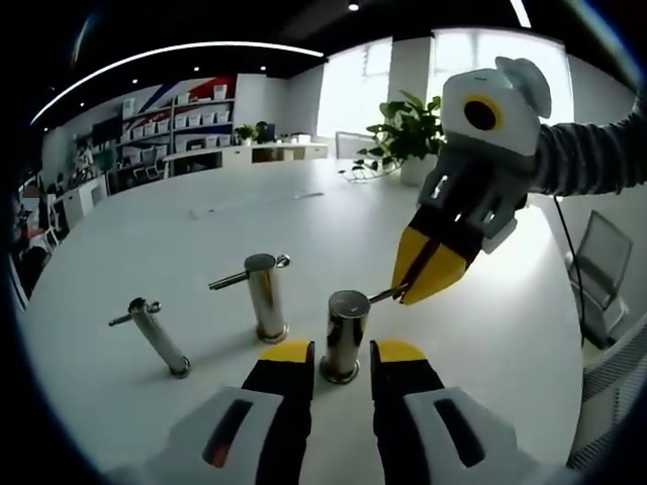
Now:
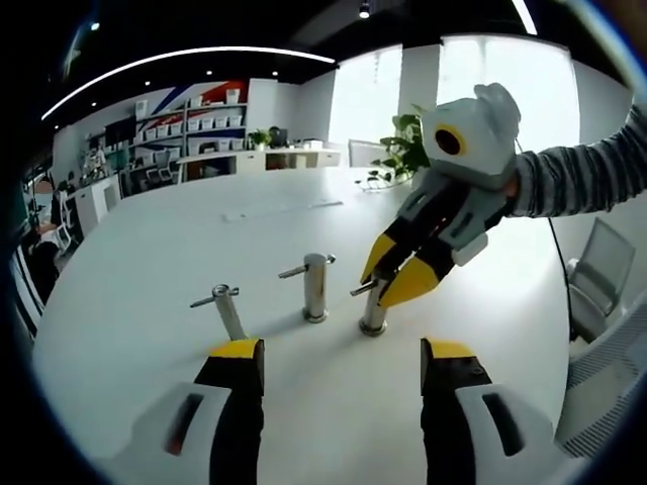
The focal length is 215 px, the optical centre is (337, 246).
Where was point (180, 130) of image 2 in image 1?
[167, 128]
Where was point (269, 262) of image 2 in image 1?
[228, 262]
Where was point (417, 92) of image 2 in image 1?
[406, 85]
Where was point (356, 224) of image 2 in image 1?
[336, 216]
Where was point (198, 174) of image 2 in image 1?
[185, 171]
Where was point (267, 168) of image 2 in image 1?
[253, 162]
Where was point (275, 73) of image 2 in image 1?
[263, 68]
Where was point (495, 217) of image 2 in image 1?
[519, 198]
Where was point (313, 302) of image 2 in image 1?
[265, 317]
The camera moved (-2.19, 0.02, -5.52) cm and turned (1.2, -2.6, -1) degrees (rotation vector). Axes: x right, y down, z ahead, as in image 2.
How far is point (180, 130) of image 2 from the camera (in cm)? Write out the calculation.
Match in image 1: (167, 128)
Lens distortion: too large to triangulate
Estimated depth ≈ 321.1 cm
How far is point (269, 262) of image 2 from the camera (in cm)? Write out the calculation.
Match in image 1: (228, 262)
Lens distortion: too large to triangulate
Estimated depth ≈ 28.2 cm
